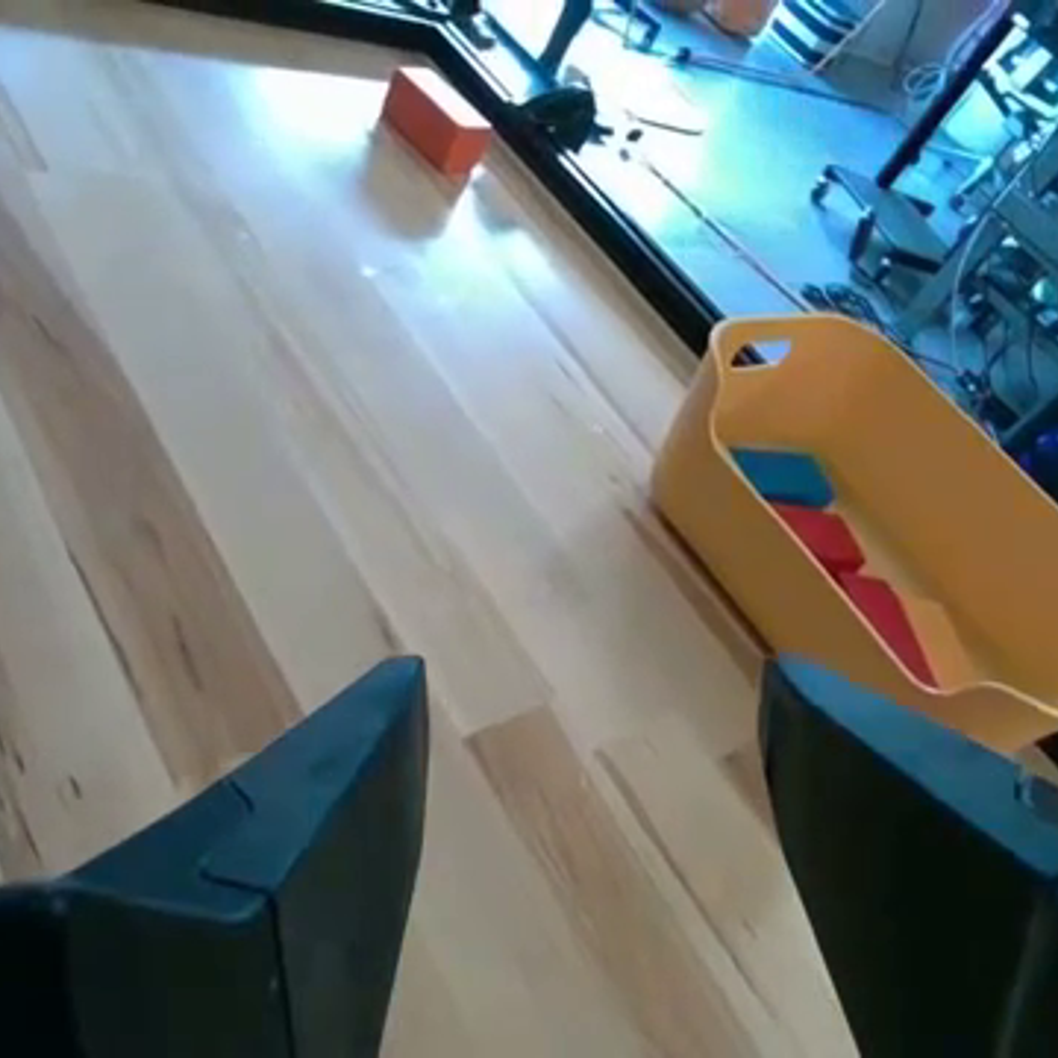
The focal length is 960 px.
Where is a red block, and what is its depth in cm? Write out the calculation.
Location: (427, 113)
Edges: (391, 80), (481, 160)
Apparent size = √((481 - 391)² + (160 - 80)²) = 120 px
True size ≈ 7.0 cm
Distance = focal length × true size / apparent size = 960 × 7.0 / 120 = 56.0 cm
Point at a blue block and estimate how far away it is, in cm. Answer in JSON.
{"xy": [786, 480], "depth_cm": 46.4}
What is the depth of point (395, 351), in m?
0.423
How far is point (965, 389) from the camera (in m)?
3.007
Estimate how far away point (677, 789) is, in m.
0.328
